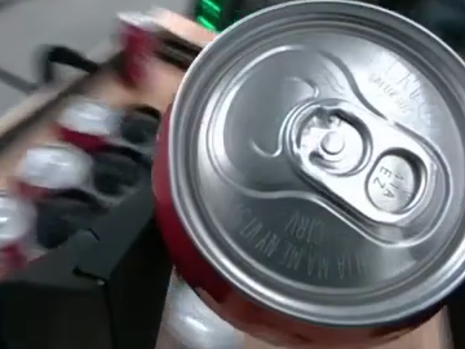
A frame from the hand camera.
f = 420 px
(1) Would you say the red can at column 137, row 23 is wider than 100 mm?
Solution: No.
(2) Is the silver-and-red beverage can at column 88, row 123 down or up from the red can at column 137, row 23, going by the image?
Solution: Down.
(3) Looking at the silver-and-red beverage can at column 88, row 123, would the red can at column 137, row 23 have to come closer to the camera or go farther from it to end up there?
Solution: Closer.
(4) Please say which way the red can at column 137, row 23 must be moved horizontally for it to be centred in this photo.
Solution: Right.
